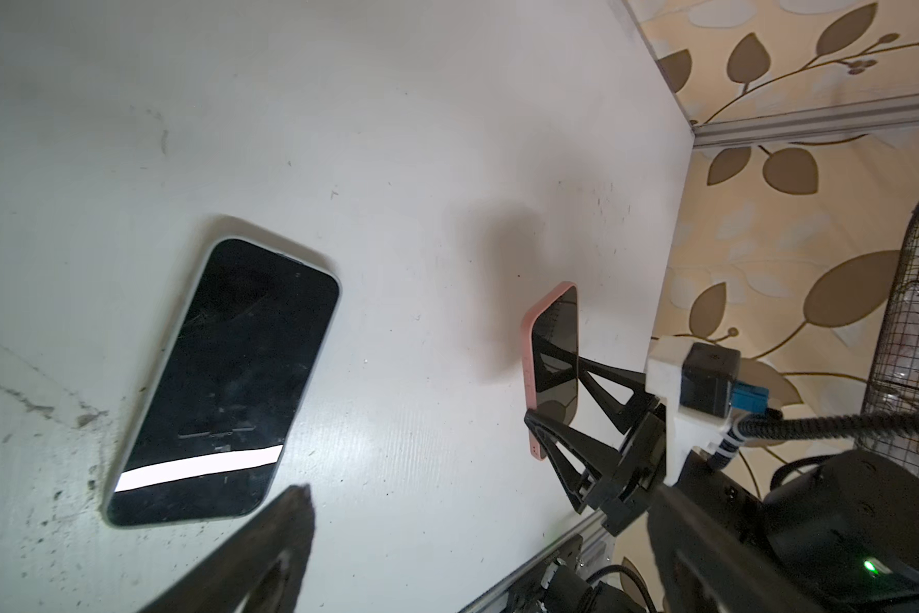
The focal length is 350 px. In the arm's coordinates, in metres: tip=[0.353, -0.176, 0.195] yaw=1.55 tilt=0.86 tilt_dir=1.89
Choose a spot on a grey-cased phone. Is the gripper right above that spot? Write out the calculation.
Grey-cased phone: at (223, 380)
Spot straight below the gripper: (275, 357)
Error right in the image: about -0.025 m
Error up in the image: about -0.007 m
Image right, in the arm's axes = (cos(yaw), sin(yaw)) = (cos(1.55), sin(1.55)) = (0.021, 1.000)
Image up, in the arm's axes = (-sin(yaw), cos(yaw)) = (-1.000, 0.021)
Move = error right * image right + error up * image up = -0.025 * (0.021, 1.000) + (-0.007) * (-1.000, 0.021) = (0.006, -0.025) m
Target = tip + move = (0.353, -0.176) + (0.006, -0.025) = (0.359, -0.201) m
Length of the move = sqrt(0.006^2 + (-0.025)^2) = 0.026 m
Lined up (within 0.02 m)? 0.026 >= 0.02, so no
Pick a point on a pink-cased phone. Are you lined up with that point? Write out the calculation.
Pink-cased phone: at (556, 331)
Spot straight below the gripper: (275, 357)
Error right in the image: about 0.189 m
Error up in the image: about -0.010 m (as if seen from straight overhead; perspective puts the point's pixel above the landing spot)
Image right, in the arm's axes = (cos(yaw), sin(yaw)) = (cos(1.55), sin(1.55)) = (0.021, 1.000)
Image up, in the arm's axes = (-sin(yaw), cos(yaw)) = (-1.000, 0.021)
Move = error right * image right + error up * image up = 0.189 * (0.021, 1.000) + (-0.010) * (-1.000, 0.021) = (0.014, 0.189) m
Target = tip + move = (0.353, -0.176) + (0.014, 0.189) = (0.367, 0.013) m
Length of the move = sqrt(0.014^2 + 0.189^2) = 0.190 m
Lined up (within 0.02 m)? 0.190 >= 0.02, so no
